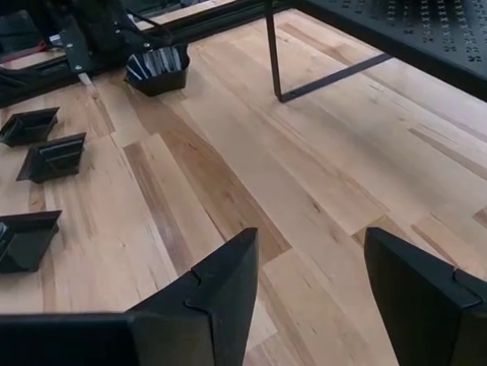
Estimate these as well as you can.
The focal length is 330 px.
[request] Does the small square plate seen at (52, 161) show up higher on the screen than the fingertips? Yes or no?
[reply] Yes
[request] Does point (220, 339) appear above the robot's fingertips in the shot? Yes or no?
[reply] No
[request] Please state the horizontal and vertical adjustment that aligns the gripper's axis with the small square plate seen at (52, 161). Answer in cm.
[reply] 27.1 centimeters to the left / 4.4 centimeters down
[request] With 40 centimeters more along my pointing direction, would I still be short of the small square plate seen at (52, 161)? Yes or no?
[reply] No
